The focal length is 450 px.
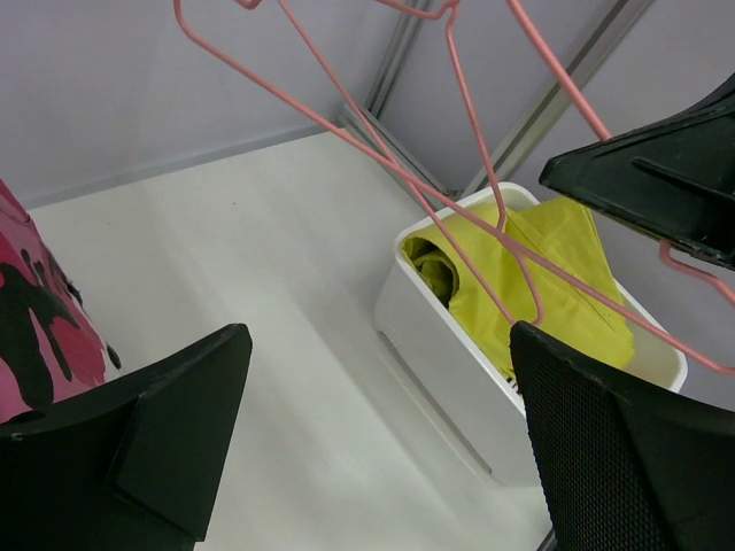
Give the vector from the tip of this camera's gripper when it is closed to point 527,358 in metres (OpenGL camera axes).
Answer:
(0.045, -0.005, 0.017)

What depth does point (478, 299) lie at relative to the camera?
20.95 inches

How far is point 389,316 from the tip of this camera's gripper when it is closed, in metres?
0.432

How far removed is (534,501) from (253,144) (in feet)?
2.229

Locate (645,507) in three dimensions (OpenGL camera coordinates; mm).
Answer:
(45, -38, -73)

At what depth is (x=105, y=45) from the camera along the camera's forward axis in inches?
19.15

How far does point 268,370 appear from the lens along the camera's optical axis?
21.70 inches

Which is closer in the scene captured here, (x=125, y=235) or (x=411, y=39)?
(x=125, y=235)

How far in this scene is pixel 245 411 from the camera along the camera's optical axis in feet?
1.693

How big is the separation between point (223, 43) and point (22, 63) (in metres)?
0.225

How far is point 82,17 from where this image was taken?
17.81 inches

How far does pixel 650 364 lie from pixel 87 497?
0.667 metres

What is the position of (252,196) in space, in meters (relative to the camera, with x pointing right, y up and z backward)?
(-0.186, 0.121, -0.687)

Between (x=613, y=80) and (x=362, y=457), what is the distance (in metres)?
0.567

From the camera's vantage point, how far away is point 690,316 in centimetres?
63.4

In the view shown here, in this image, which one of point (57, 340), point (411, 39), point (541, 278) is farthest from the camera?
point (411, 39)

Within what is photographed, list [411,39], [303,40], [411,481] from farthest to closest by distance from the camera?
1. [411,39]
2. [303,40]
3. [411,481]

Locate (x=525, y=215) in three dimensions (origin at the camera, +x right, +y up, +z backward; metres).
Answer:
(0.214, 0.086, -0.629)

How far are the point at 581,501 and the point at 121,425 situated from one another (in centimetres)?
9.4

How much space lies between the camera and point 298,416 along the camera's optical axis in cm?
53.2

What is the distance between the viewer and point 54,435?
0.063 meters

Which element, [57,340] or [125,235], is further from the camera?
[125,235]

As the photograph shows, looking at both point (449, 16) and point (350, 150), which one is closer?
point (449, 16)

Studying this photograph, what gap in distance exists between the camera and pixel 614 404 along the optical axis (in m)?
0.082

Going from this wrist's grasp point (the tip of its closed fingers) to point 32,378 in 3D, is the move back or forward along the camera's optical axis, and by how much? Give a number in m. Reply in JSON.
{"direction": "forward", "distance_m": 0.059}

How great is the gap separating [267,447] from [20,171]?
1.448ft

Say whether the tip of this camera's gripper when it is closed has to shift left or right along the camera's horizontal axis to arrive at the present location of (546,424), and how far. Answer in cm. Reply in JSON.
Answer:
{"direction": "right", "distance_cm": 4.5}
